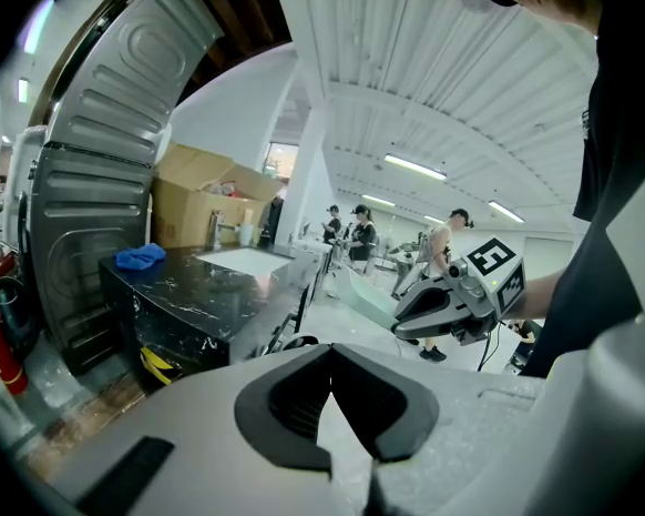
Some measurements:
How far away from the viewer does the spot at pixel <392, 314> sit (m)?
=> about 0.22m
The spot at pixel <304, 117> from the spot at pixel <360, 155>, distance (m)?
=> about 1.58m
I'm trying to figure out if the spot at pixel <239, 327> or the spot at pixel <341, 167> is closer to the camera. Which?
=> the spot at pixel <239, 327>
